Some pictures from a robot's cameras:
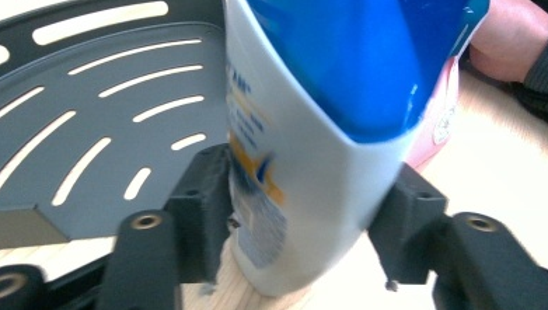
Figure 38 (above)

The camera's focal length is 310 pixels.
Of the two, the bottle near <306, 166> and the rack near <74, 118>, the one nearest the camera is the bottle.
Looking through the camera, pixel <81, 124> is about 216 millimeters away.
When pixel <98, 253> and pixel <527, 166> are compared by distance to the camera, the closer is pixel <98, 253>.
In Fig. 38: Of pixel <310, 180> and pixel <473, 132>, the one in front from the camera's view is pixel <310, 180>.
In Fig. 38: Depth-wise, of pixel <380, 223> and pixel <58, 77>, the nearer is pixel <380, 223>.
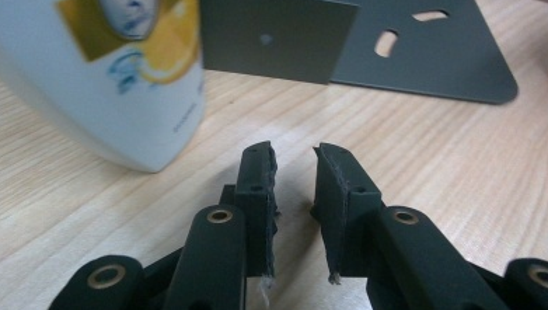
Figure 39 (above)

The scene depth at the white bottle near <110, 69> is 66 millimeters.
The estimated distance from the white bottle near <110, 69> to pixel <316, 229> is 79 millimeters.
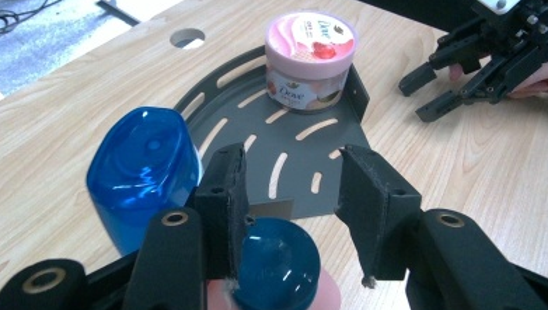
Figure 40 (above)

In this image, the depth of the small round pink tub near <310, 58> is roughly 298 millimeters.
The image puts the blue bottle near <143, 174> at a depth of 104 millimeters.
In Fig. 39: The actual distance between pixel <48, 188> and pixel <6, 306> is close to 37 millimeters.
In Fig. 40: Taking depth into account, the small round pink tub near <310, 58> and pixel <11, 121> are 336 millimeters apart.
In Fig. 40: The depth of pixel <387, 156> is 319 millimeters.
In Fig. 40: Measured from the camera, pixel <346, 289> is 239 millimeters away.
